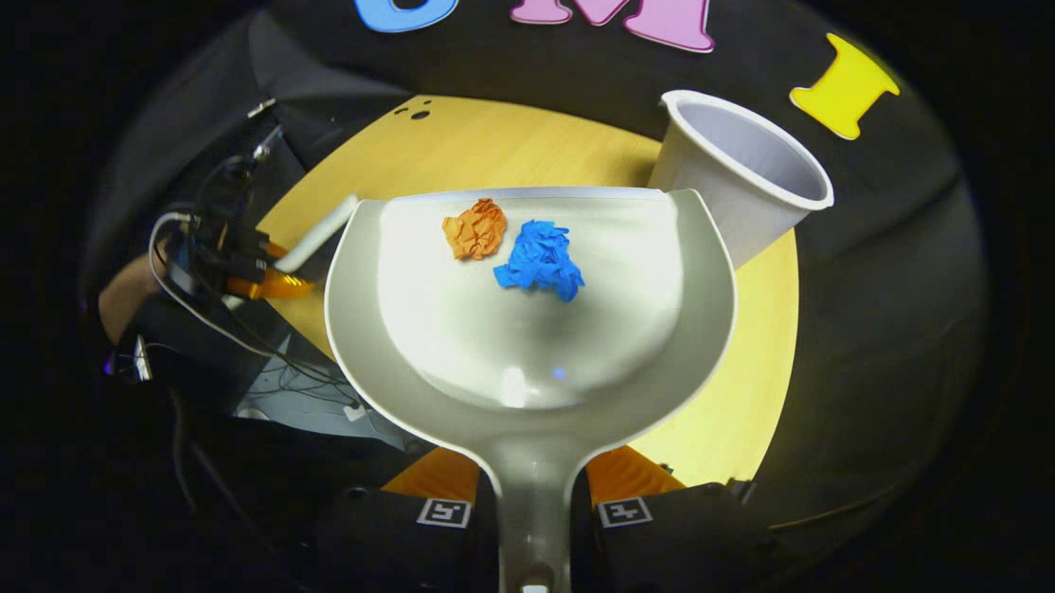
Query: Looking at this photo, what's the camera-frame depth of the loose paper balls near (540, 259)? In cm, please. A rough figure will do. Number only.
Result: 16
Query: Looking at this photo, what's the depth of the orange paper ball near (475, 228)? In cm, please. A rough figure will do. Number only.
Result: 16
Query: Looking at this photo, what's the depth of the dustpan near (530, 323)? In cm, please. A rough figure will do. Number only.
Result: 15
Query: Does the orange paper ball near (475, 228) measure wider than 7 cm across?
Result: No
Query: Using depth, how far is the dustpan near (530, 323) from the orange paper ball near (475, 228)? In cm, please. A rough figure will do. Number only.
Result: 7
